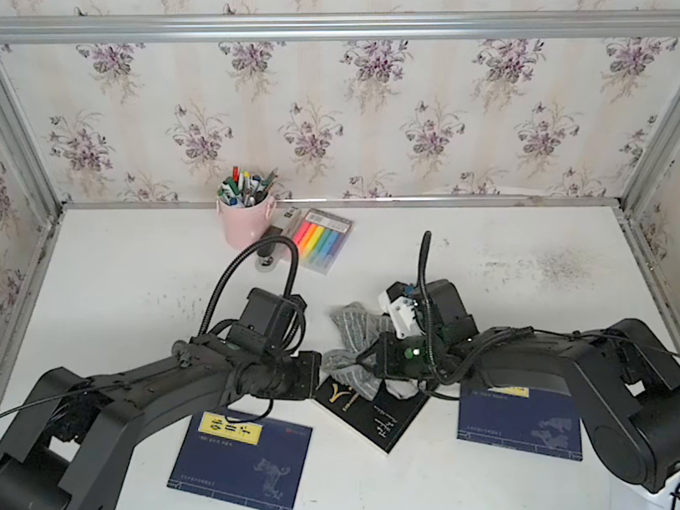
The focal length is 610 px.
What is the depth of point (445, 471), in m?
0.899
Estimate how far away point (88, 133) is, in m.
1.152
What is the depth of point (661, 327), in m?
1.065
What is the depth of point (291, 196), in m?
1.270
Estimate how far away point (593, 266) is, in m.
1.148
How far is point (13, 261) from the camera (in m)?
1.154
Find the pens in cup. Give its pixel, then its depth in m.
(243, 189), 1.127 m
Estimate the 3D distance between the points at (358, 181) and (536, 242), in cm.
37.0
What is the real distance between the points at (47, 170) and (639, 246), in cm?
119.3
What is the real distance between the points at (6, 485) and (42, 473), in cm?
2.8
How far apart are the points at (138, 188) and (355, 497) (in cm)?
75.0
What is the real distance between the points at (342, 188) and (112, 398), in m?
0.827
